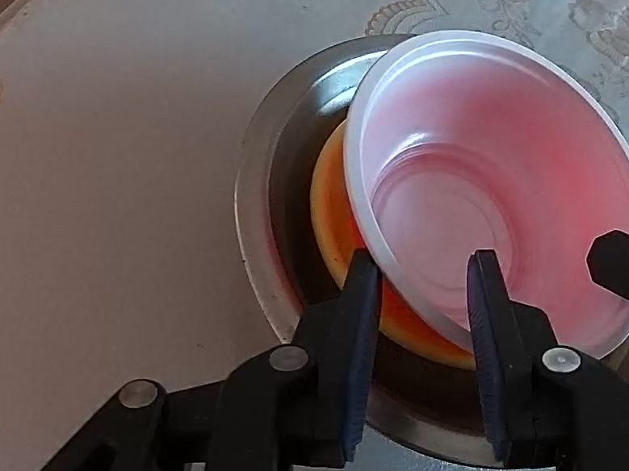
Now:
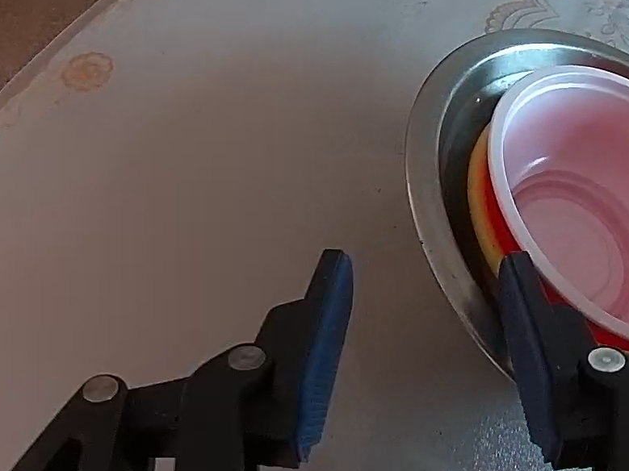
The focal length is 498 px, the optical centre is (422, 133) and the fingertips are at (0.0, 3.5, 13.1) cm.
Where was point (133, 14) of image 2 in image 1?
[24, 33]
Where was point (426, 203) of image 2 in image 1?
[252, 219]
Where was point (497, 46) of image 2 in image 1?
[366, 48]
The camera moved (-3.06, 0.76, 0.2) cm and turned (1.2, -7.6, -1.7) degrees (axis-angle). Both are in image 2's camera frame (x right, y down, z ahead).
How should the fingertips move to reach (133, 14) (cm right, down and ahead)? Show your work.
In image 1: (24, 33)
Lens distortion: too large to triangulate
Depth ≈ 22.1 cm
Right of the camera ≈ -15.0 cm
Down from the camera ≈ -6.2 cm
From the fingertips = (right, down, depth) - fingertips = (-15.0, -6.2, 22.1) - (0.0, 3.5, 13.1) = (-15.0, -9.7, 9.0) cm
Between the fingers? no
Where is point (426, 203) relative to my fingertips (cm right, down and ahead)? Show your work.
In image 1: (252, 219)
Lens distortion: too large to triangulate
Depth ≈ 13.5 cm
Right of the camera = (x - centre x) × depth / focal length = (426 - 422) × 13.5 / 498 = 0.1 cm
Down from the camera = (y - centre y) × depth / focal length = (203 - 133) × 13.5 / 498 = 1.9 cm
From the fingertips = (right, down, depth) - fingertips = (0.1, 1.9, 13.5) - (0.0, 3.5, 13.1) = (0.1, -1.6, 0.4) cm
Between the fingers? maybe
